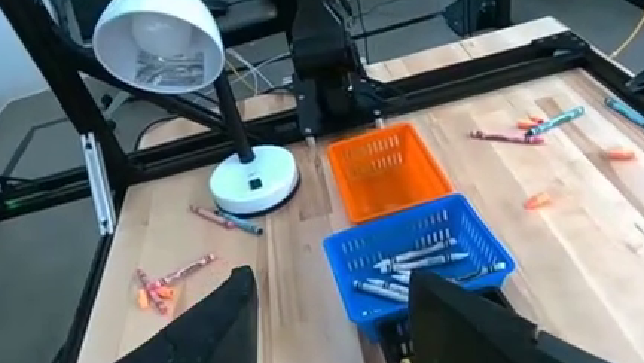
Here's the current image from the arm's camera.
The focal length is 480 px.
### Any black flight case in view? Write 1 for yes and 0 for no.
0

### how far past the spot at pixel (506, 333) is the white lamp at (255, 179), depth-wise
581 mm.

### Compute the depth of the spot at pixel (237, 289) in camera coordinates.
89 mm.

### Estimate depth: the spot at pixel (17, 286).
1887 mm.

